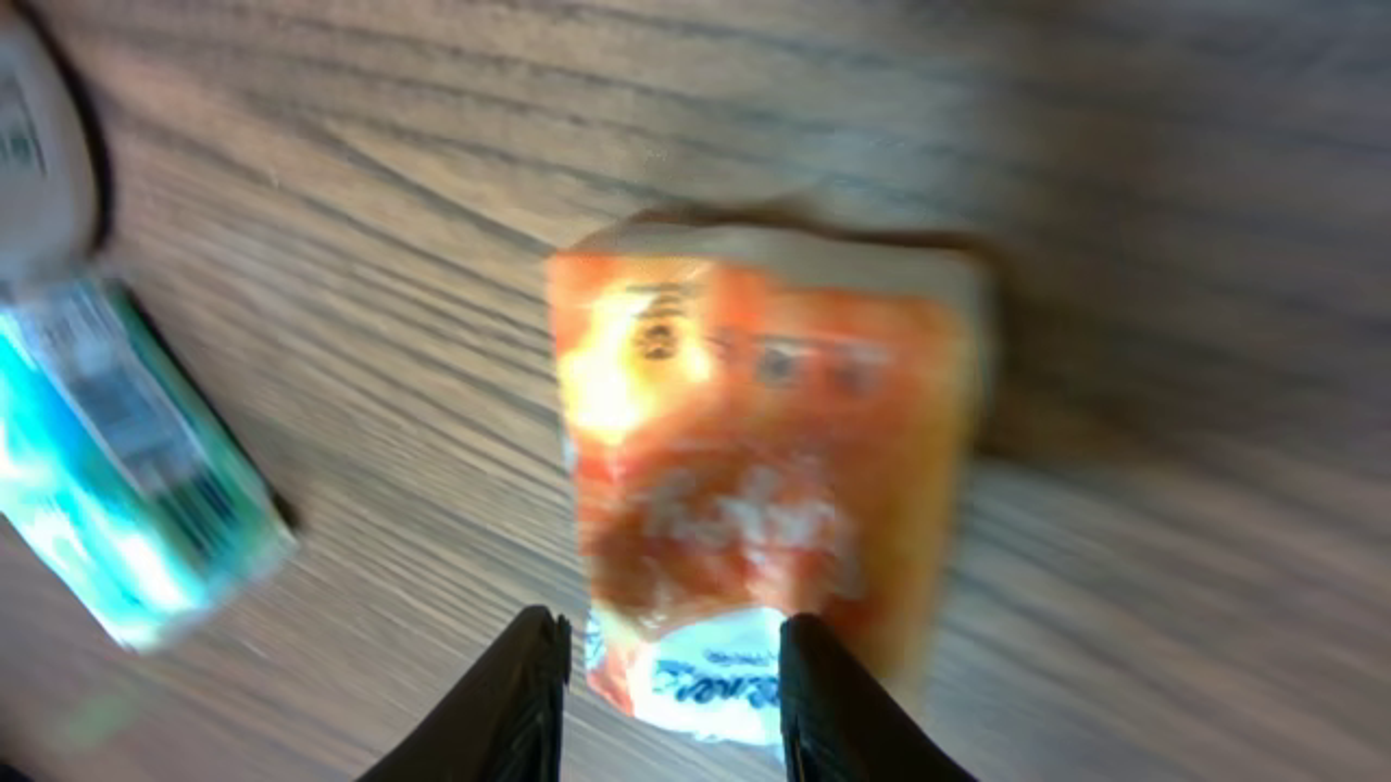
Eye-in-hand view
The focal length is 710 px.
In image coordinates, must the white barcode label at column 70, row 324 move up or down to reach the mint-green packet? down
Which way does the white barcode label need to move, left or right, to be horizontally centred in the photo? right
